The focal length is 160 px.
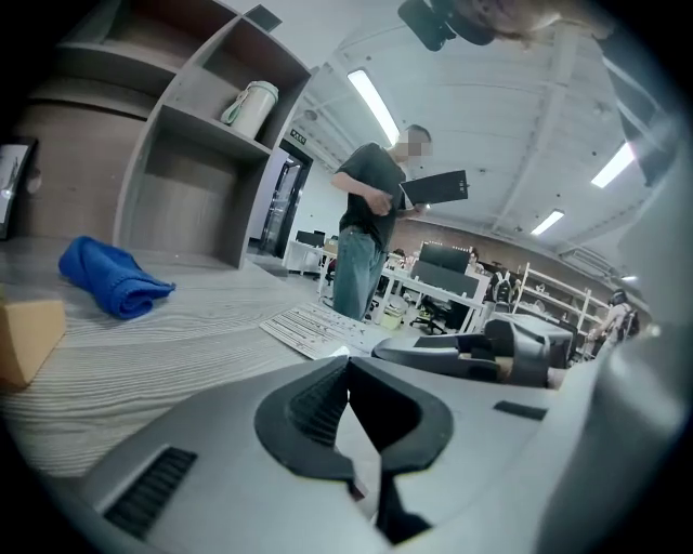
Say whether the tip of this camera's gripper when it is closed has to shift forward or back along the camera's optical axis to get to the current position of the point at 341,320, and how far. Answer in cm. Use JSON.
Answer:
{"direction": "forward", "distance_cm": 13.3}

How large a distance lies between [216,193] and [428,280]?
2107 mm

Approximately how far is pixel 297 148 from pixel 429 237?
13.776 ft

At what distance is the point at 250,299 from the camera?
0.708 ft

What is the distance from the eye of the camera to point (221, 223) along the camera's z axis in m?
0.365

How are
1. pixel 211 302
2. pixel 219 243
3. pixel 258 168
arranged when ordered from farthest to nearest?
pixel 219 243 > pixel 258 168 > pixel 211 302

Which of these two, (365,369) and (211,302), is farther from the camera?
(211,302)

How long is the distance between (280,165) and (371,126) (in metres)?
1.956

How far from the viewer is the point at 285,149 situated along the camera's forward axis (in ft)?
8.931

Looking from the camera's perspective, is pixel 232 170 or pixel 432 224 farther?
pixel 432 224

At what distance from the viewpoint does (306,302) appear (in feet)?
0.903

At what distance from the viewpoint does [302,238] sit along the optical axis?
3.246 meters

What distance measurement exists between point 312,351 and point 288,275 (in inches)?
141.65

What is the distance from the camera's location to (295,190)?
3284 mm

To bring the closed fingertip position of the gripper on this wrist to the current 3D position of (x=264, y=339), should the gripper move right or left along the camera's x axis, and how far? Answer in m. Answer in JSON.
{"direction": "left", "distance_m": 0.085}

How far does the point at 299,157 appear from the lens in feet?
9.763

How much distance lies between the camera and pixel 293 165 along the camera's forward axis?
10.191 feet

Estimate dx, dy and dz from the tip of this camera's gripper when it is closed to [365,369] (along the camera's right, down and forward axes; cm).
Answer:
(0.4, 0.0, -2.4)

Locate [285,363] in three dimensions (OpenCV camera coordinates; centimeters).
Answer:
(-4.9, 7.2, 12.2)

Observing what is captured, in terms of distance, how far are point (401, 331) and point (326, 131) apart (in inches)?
142.03

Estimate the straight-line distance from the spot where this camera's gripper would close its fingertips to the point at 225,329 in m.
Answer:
0.125

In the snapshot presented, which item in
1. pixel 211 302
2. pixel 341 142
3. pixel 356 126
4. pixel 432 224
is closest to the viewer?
pixel 211 302

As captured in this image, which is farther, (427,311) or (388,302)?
(427,311)

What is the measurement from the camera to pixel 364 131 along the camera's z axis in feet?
7.095

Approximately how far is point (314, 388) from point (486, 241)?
5414 millimetres

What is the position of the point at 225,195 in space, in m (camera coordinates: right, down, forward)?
(-0.314, -0.215, 0.349)

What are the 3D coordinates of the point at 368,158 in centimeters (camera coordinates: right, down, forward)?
(12.4, -61.5, 73.6)
